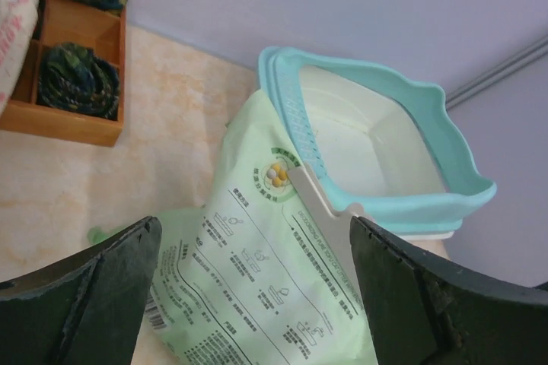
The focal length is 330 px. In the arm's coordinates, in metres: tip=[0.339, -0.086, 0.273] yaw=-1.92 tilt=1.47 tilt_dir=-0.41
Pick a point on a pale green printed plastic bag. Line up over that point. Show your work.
Pale green printed plastic bag: at (254, 304)
Spot straight below the gripper: (117, 319)
Gap right in the picture ≈ 0.093 m
Gap up in the picture ≈ 0.005 m
Picture right, in the arm's axes = (cos(yaw), sin(yaw)) = (cos(-1.92), sin(-1.92)) = (-0.342, -0.940)
Picture up, in the arm's axes = (-sin(yaw), cos(yaw)) = (0.940, -0.342)
Move = gap right × picture right + gap up × picture up = 0.093 × (-0.342, -0.940) + 0.005 × (0.940, -0.342) = (-0.027, -0.089) m
New position = tip + move = (0.339, -0.086) + (-0.027, -0.089) = (0.312, -0.175) m
Distance to move = √((-0.027)² + (-0.089)²) = 0.093 m
Lined up already (within 0.02 m)? 0.093 ≥ 0.02, so no
